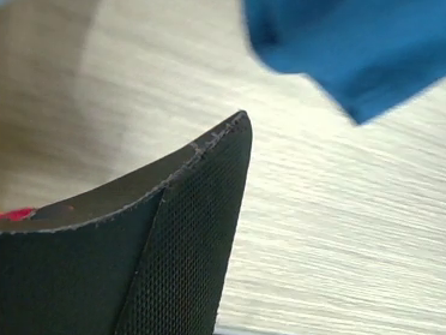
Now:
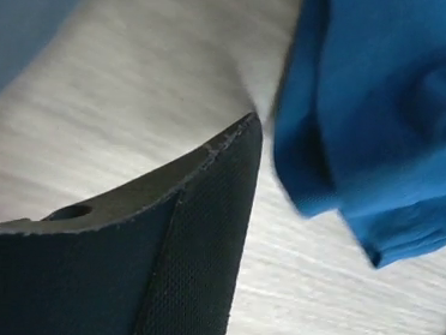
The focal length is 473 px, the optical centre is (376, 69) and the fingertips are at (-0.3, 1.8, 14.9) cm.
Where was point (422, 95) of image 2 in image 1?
out of view
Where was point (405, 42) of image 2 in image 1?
out of view
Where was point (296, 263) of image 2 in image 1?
[279, 127]
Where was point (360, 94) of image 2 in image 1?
out of view
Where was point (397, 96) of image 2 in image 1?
out of view
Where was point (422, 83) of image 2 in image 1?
out of view
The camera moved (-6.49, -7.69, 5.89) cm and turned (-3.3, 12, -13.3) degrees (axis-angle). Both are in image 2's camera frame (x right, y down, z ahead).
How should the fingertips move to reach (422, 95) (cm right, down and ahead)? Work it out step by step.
Match in image 1: out of view, so can't triangulate
Depth by eye ≈ 15.2 cm
Right of the camera = (x - centre x) * depth / focal length = (422 - 376) * 15.2 / 473 = 1.5 cm
Down from the camera = (y - centre y) * depth / focal length = (95 - 69) * 15.2 / 473 = 0.8 cm
Offset = (right, down, depth) - fingertips = (1.5, 0.8, 15.2) - (-0.3, 1.8, 14.9) = (1.8, -1.0, 0.3) cm
Is that point where the fingertips would close? maybe
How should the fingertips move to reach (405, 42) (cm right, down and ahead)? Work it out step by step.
Match in image 1: out of view, so can't triangulate
Depth by eye ≈ 14.8 cm
Right of the camera = (x - centre x) * depth / focal length = (405 - 376) * 14.8 / 473 = 0.9 cm
Down from the camera = (y - centre y) * depth / focal length = (42 - 69) * 14.8 / 473 = -0.8 cm
Offset = (right, down, depth) - fingertips = (0.9, -0.8, 14.8) - (-0.3, 1.8, 14.9) = (1.2, -2.6, -0.1) cm
Is that point where the fingertips would close? no
